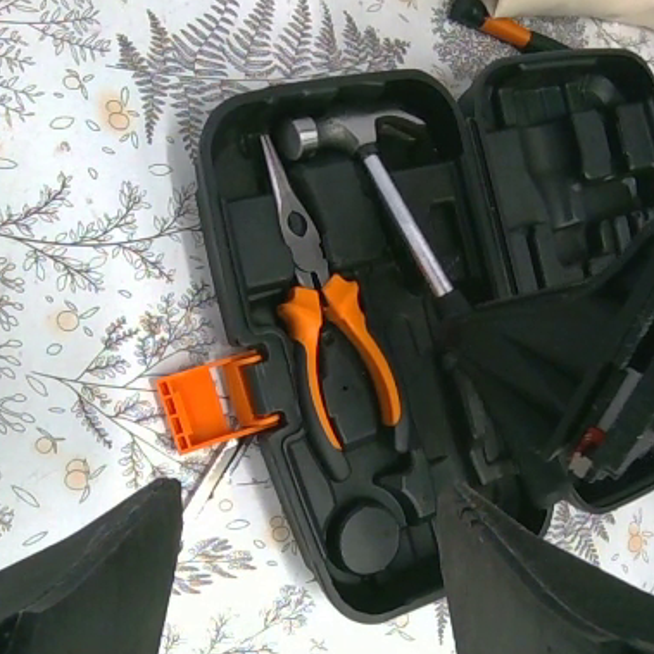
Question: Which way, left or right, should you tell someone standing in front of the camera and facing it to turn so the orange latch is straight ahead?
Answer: Right

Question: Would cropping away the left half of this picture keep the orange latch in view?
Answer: No

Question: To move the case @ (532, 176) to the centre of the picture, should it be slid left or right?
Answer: Left

